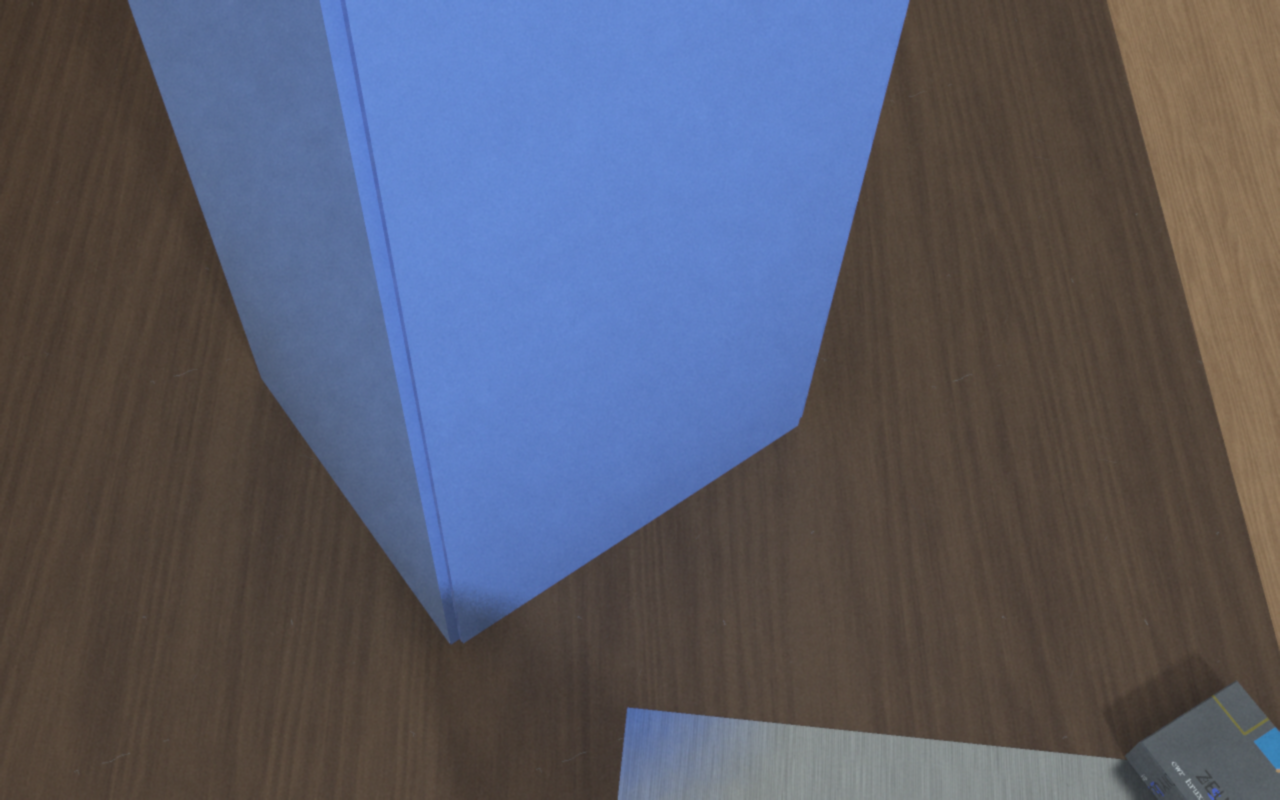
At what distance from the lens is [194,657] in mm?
810

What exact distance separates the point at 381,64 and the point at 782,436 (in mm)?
511

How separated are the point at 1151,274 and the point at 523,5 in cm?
65.3

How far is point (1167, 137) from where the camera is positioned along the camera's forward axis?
2.236m

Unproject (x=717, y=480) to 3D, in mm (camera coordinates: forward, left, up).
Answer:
(882, -48, -50)

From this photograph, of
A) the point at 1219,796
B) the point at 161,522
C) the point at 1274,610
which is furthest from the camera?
the point at 1274,610

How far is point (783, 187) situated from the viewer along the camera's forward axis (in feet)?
2.158

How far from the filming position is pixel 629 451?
0.769 meters

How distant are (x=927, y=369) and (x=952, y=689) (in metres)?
0.219

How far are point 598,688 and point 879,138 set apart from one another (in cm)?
46.5

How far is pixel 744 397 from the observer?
2.674 feet

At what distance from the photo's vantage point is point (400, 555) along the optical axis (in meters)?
0.805

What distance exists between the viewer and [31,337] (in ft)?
3.015

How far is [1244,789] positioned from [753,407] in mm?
337

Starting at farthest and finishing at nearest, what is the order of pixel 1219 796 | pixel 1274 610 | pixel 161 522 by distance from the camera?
pixel 1274 610 → pixel 161 522 → pixel 1219 796

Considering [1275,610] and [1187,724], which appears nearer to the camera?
[1187,724]

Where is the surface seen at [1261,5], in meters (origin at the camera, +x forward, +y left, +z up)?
(2.401, -1.048, 0.665)

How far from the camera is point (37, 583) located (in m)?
0.830

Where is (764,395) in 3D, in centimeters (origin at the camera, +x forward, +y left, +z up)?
(83.2, -7.3, 0.3)

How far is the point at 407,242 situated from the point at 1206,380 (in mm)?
624

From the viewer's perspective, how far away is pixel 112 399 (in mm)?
897

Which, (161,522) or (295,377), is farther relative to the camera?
(161,522)
